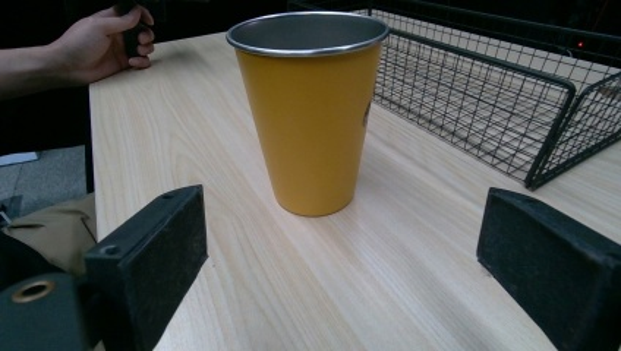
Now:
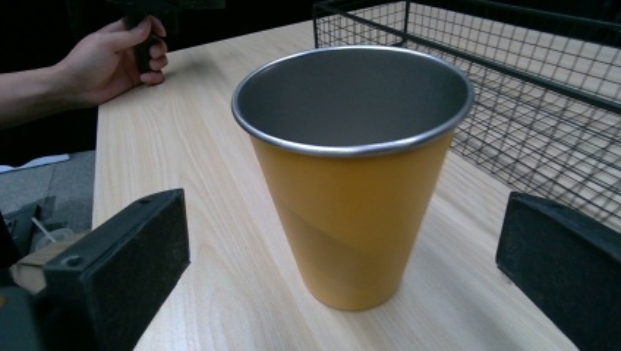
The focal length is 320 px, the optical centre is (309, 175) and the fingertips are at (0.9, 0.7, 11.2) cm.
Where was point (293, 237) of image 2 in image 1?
[268, 144]
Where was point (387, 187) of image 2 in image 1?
[334, 86]
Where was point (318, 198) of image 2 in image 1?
[287, 96]
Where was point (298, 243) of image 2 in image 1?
[272, 150]
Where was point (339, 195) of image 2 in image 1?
[301, 92]
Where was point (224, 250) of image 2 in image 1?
[211, 183]
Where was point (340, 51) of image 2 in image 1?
[304, 16]
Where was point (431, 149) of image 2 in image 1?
[361, 59]
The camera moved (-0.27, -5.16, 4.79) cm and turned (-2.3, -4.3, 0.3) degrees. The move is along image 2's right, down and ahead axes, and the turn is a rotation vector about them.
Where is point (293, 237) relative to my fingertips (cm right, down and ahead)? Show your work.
In image 1: (268, 144)
Lens distortion: small
Without the rotation = (268, 144) rotated by (2.3, 4.3, -0.3) degrees = (292, 131)
Shift in y = 131 - 237 = -106 px
Pixels from centre = 131 - 175 = -44 px
Depth = (focal length * move down - pixels from centre * move ahead) / shift = (320 * (-5.16) - (-44) * 4.79) / (-106) = (-1651.2 - (-210.76)) / (-106) = -1440.44 / (-106) = 13.6 cm
Right of the camera = (x - centre x) * depth / focal length = (293 - 309) * 13.6 / 320 = -0.7 cm
Down from the camera = (y - centre y) * depth / focal length = (237 - 175) * 13.6 / 320 = 2.6 cm
From the fingertips = (right, down, depth) - fingertips = (-0.7, 2.6, 13.6) - (0.9, 0.7, 11.2) = (-1.6, 1.9, 2.4) cm
If I closed now, would that point be between the fingertips? no
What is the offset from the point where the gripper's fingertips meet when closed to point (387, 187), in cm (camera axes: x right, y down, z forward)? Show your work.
In image 1: (334, 86)
Lens distortion: small
Without the rotation = (334, 86) rotated by (2.3, 4.3, -0.3) degrees = (358, 71)
Shift in y = 71 - 187 = -116 px
Pixels from centre = 71 - 175 = -104 px
Depth = (focal length * move down - pixels from centre * move ahead) / shift = (320 * (-5.16) - (-104) * 4.79) / (-116) = (-1651.2 - (-498.16)) / (-116) = -1153.04 / (-116) = 9.9 cm
Right of the camera = (x - centre x) * depth / focal length = (387 - 309) * 9.9 / 320 = 2.4 cm
Down from the camera = (y - centre y) * depth / focal length = (187 - 175) * 9.9 / 320 = 0.4 cm
From the fingertips = (right, down, depth) - fingertips = (2.4, 0.4, 9.9) - (0.9, 0.7, 11.2) = (1.5, -0.3, -1.3) cm
If I closed now, would that point be between the fingertips? yes
